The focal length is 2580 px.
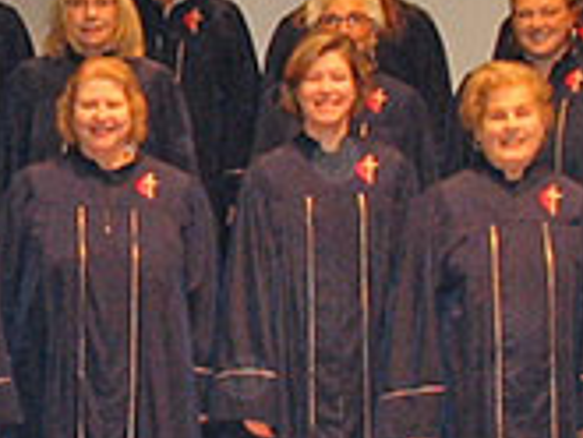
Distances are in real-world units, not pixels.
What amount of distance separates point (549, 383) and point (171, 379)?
0.87 metres

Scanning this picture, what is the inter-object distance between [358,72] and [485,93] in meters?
0.34

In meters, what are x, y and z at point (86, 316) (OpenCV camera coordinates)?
(-0.47, 0.22, 5.93)

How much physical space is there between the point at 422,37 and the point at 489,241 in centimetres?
160

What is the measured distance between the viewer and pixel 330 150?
6.04 meters

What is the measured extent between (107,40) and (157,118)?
0.78ft

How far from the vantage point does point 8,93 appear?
22.6 feet

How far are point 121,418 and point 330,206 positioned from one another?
27.1 inches

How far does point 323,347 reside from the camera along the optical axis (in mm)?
6027

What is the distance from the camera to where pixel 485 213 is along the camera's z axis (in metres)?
5.93

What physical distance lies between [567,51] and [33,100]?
140 cm

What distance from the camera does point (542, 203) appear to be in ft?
19.5

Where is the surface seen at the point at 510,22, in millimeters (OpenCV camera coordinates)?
(588, -526, 7013)

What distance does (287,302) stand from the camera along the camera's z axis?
6016 millimetres

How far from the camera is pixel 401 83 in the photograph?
6.74 m

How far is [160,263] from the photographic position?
19.5 ft

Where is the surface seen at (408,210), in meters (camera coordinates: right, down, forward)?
(0.27, -0.02, 6.02)

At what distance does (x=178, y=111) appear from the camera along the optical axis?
21.3ft
